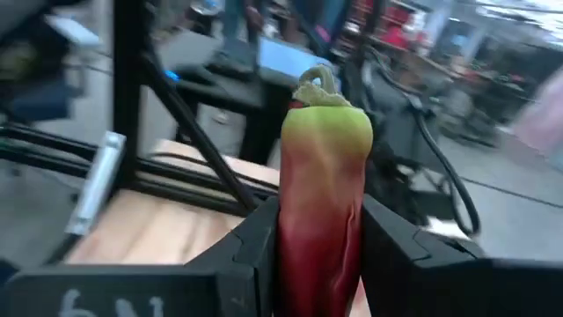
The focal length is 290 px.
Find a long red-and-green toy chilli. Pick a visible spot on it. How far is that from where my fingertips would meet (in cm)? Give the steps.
Where the fingertips would meet: at (311, 208), depth ~ 10.9 cm
Long red-and-green toy chilli: at (327, 132), depth ~ 8.3 cm
Forward = object depth - fingertip depth = 8.3 - 10.9 = -2.6 cm
Right of the fingertips ~ 0.2 cm
Down from the fingertips ~ -2.6 cm
Distance = sqrt(forward**2 + right**2 + down**2) = sqrt((-2.6)**2 + 0.2**2 + (-2.6)**2) = 3.7 cm
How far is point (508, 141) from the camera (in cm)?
408.1
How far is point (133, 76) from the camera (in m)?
0.355
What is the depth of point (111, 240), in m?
0.391
